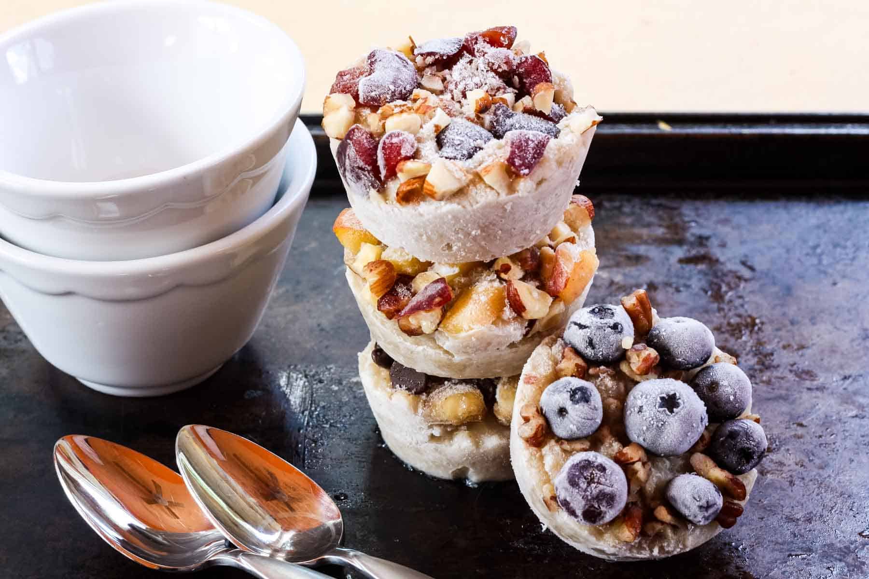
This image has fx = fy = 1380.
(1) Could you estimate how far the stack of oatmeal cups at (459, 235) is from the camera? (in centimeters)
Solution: The stack of oatmeal cups at (459, 235) sits about 32.9 cm away.
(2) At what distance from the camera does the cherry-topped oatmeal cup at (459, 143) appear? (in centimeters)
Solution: It's 32.7 cm away.
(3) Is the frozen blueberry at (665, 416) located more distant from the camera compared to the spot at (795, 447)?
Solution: no
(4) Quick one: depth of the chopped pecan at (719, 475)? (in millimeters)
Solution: The camera is 331 mm from the chopped pecan at (719, 475).
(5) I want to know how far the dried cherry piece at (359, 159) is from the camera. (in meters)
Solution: Roughly 0.326 m from the viewpoint.
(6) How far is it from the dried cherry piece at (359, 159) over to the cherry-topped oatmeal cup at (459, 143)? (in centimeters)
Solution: ~2.4 cm
